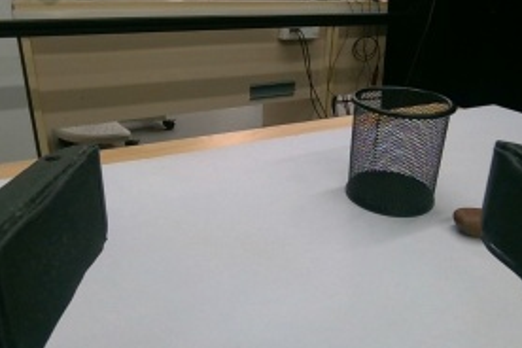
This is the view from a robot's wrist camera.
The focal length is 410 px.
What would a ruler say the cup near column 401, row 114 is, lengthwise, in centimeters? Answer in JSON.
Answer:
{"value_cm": 12.4}
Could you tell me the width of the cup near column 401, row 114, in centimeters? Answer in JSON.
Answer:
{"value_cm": 7.6}
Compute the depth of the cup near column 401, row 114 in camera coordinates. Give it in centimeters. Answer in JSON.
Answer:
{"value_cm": 33.3}
